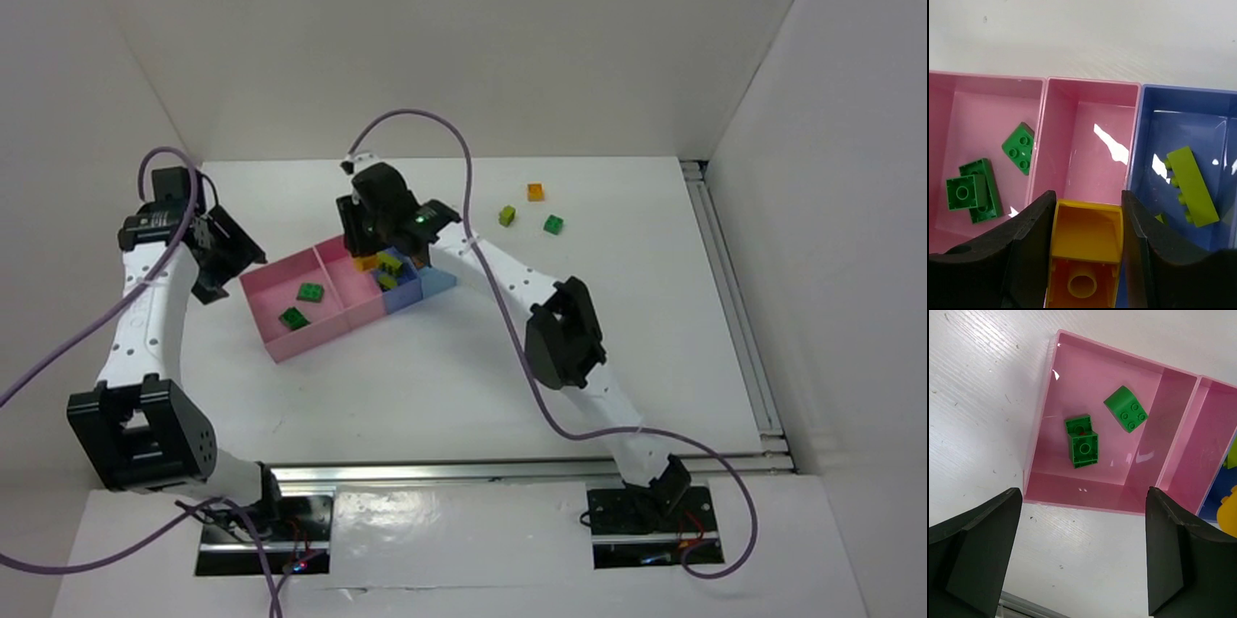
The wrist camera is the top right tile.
Edge to edge, the long lime brick at (1193, 185) spans 2.0 cm.
From the viewpoint of this photo, the green brick at (972, 193) is 27.8 cm away.
Seen from the camera, the amber brick at (1085, 264) lies at a depth of 13.1 cm.
At full length, the long lime brick at (1193, 185) measures close to 6.3 cm.
